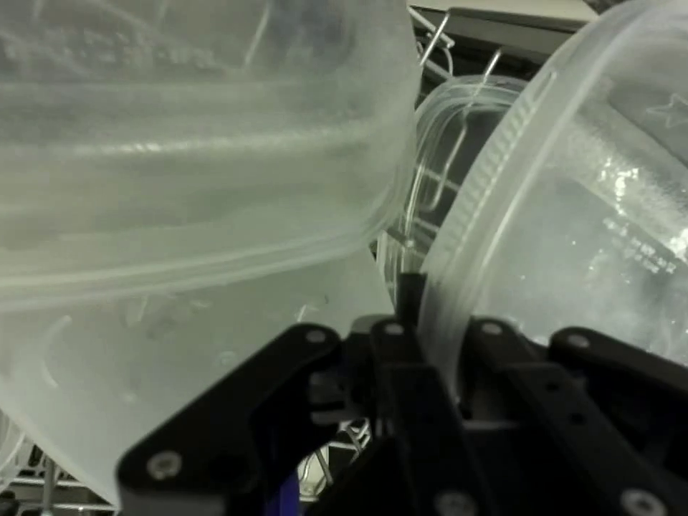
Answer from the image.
Relative to the camera, point [308, 65] sits at a depth of 0.15m.
From the lens, the frosted container at [152, 372] is about 0.19m away.
Straight-line distance, point [104, 357] to the frosted container at [152, 372]: 0.02m.
The depth of point [108, 441] is 0.19m.
The depth of point [104, 357] is 0.18m.
